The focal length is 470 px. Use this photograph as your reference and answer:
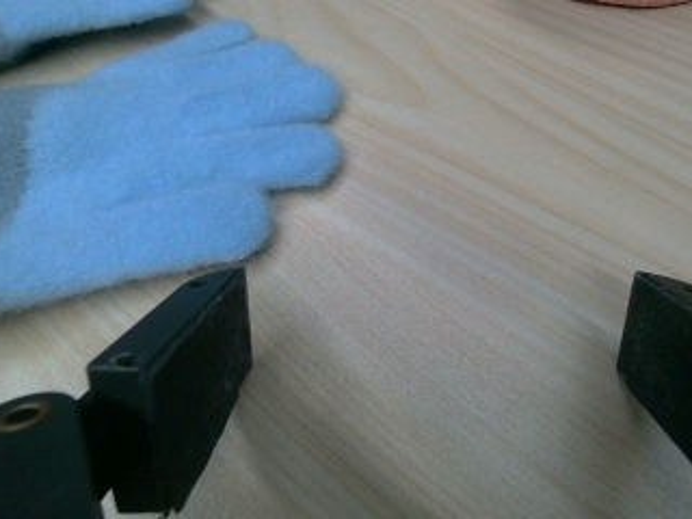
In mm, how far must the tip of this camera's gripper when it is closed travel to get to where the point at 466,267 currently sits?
11

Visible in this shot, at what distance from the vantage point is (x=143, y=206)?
11.7 cm

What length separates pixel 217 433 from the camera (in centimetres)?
7.7

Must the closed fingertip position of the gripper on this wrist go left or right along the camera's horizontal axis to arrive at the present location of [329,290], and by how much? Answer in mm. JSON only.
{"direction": "left", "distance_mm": 23}

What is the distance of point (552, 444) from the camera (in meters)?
0.090

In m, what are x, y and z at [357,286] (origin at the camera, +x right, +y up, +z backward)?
(0.003, -0.006, -0.111)

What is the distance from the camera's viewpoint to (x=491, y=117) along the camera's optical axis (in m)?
0.135

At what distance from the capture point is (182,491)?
67mm

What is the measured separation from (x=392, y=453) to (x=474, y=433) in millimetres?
17

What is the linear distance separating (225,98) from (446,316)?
0.086 metres

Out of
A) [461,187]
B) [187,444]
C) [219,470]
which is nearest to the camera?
[187,444]

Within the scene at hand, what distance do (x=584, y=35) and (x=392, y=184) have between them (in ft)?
0.298

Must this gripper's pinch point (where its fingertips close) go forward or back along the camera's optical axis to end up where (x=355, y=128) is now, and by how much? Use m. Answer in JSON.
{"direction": "forward", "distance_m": 0.025}

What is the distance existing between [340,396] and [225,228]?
48 millimetres

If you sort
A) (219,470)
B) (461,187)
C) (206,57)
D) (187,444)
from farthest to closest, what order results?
1. (206,57)
2. (461,187)
3. (219,470)
4. (187,444)

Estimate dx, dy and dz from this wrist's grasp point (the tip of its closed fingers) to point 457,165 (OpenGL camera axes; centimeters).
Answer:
(1.1, 3.2, -1.5)

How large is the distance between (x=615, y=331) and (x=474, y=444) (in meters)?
0.041

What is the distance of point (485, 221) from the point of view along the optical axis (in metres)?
0.117

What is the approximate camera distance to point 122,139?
128 mm

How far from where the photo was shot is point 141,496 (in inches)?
2.46

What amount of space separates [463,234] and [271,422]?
62 millimetres

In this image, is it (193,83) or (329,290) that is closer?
(329,290)

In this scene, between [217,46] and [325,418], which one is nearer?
[325,418]

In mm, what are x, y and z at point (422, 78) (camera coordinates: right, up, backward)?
(24, 56, -144)

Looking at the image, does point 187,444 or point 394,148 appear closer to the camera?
point 187,444

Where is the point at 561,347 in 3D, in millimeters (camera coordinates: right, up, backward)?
(47, -19, -99)

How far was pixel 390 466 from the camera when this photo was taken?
0.298 feet
